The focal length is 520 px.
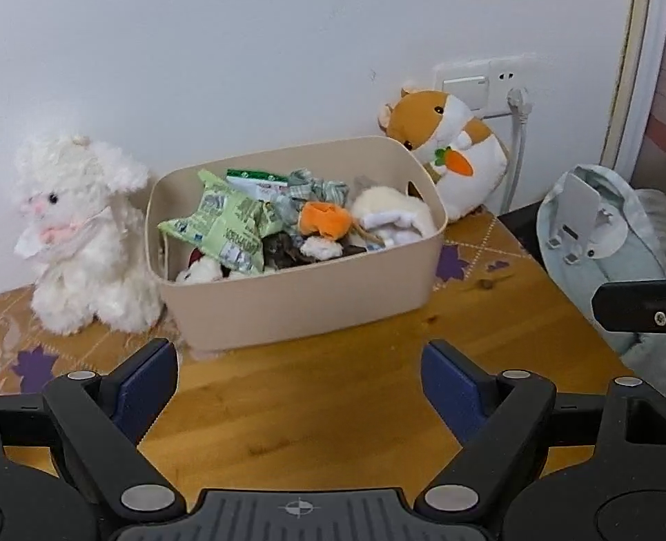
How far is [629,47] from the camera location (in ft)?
2.50

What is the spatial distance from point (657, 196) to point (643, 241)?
152 millimetres

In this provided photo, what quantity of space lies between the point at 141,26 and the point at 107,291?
0.979 ft

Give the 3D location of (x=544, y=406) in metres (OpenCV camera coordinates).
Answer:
(0.039, 0.025, 0.087)

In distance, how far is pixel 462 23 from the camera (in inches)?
24.82

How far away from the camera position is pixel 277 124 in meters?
0.63

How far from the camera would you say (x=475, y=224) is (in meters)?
0.71

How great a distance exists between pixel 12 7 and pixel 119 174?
0.733ft

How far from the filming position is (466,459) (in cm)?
7.4

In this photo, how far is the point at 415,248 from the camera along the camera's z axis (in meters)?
0.51

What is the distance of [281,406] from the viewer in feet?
1.70

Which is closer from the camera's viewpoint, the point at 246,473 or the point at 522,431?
the point at 522,431

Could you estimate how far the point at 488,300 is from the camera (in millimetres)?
603

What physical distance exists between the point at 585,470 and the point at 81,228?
21.35 inches

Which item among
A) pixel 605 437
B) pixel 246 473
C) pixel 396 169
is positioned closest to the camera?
pixel 605 437

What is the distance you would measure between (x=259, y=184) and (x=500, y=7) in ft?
1.40

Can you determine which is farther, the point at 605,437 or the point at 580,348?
the point at 580,348

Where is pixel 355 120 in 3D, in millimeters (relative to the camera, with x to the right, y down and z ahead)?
(31, -198, 664)

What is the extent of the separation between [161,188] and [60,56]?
20.5cm

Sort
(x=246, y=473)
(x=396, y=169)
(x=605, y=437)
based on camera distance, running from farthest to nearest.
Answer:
(x=396, y=169)
(x=246, y=473)
(x=605, y=437)

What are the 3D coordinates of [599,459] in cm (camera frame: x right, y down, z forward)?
(4.2, 3.0, 6.9)

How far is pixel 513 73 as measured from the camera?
28.19 inches

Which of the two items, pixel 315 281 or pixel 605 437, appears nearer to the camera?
pixel 605 437
